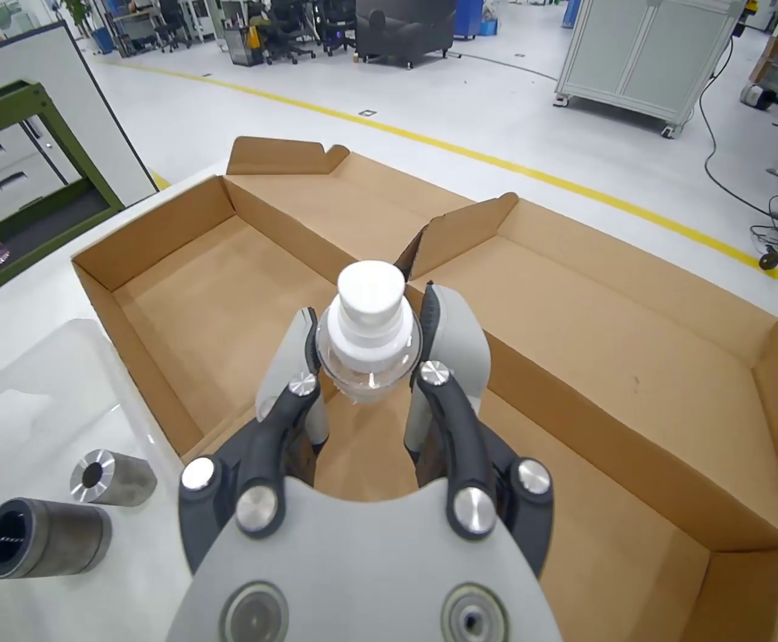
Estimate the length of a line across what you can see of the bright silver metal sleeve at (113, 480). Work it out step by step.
Real size ≈ 4.1 cm
Edge pixels: (111, 505), (116, 452)
Size in pixels = √((116 − 111)² + (505 − 452)²) = 53 px
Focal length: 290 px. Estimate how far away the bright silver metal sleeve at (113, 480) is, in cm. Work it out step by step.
Depth = focal length × real size / size in pixels = 290 × 4.1 / 53 = 22.4 cm
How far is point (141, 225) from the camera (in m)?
0.372
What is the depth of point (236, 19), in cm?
329.5
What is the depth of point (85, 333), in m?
0.237
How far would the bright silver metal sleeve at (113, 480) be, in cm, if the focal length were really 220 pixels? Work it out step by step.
Depth = focal length × real size / size in pixels = 220 × 4.1 / 53 = 17.0 cm
